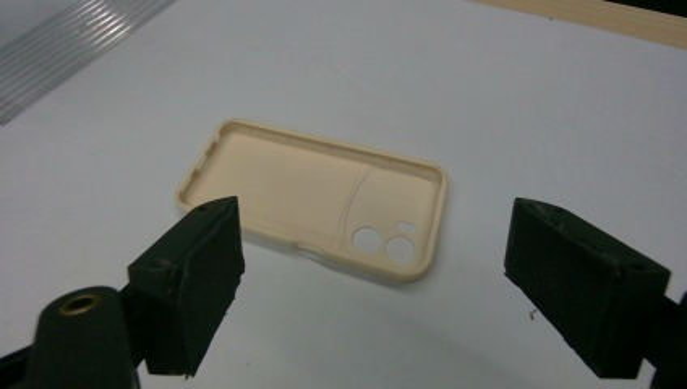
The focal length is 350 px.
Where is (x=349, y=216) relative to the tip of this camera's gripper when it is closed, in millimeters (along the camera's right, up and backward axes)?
(-5, -8, -111)

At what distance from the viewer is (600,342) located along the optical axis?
0.068 metres

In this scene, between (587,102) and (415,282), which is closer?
(415,282)

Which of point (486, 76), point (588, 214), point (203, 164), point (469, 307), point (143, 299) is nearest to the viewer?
point (143, 299)

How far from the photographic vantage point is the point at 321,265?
209mm

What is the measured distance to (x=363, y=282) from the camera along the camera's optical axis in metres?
0.201

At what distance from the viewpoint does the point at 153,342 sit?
0.064 metres

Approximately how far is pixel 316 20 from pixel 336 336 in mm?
285

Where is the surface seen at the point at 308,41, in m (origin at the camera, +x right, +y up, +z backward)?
(-0.031, 0.139, -0.320)

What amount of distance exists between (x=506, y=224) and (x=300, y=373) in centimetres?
14.7

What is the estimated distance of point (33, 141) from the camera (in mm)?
272

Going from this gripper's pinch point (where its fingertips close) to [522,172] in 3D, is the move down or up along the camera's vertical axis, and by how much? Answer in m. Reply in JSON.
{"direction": "up", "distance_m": 0.021}

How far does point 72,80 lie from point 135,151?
0.117 meters

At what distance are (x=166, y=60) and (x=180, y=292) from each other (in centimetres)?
31.4

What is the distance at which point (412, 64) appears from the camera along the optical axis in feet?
0.970

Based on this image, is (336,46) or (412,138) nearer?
(412,138)

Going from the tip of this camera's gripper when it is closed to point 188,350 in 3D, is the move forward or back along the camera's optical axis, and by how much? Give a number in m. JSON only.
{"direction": "back", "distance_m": 0.047}

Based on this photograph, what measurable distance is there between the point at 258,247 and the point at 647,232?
0.765ft

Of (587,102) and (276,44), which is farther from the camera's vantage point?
(276,44)

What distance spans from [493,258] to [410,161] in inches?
3.09

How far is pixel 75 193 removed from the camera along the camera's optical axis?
24.5cm

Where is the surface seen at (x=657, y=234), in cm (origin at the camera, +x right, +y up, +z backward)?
(18.6, -2.4, -20.7)

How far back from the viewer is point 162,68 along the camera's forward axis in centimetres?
31.1

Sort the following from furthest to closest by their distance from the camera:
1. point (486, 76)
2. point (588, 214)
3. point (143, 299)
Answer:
point (486, 76)
point (588, 214)
point (143, 299)

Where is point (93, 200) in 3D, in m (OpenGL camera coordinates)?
(-0.172, -0.004, -0.241)

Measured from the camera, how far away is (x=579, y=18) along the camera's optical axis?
34.7cm

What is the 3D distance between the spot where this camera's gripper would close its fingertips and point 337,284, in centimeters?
10.1
